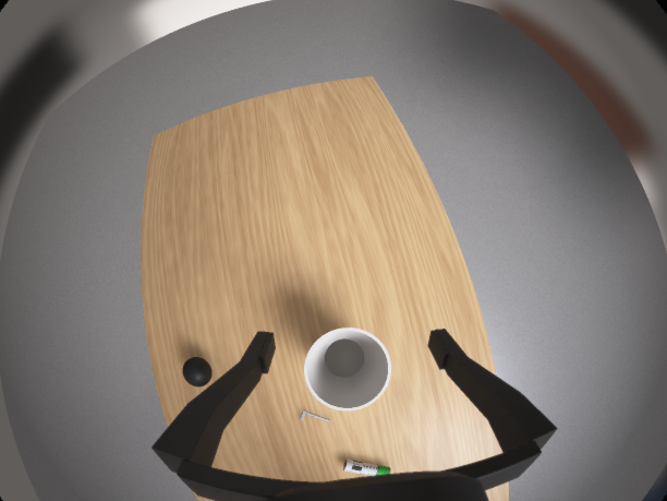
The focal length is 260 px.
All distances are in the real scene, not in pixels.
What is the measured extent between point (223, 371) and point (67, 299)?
6.999 feet

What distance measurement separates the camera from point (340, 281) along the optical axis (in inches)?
14.00

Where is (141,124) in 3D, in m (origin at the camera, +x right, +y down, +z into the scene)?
(-1.738, -1.144, 1.661)

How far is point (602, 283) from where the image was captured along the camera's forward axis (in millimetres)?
1201

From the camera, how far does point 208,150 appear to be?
43.1 centimetres

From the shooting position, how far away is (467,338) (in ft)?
1.074

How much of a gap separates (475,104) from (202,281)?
7.499ft

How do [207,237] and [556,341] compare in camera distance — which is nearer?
[207,237]

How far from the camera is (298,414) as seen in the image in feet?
0.984

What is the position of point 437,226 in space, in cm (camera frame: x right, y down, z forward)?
(16.4, -3.8, 37.9)

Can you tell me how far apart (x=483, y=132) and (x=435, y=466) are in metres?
2.024

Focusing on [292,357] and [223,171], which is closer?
[292,357]

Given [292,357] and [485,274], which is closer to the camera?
[292,357]

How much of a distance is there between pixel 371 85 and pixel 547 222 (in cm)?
166.7

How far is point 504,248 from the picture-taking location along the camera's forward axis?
129.1 cm

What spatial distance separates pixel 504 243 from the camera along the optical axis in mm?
1299

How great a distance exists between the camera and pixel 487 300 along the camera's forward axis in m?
1.203
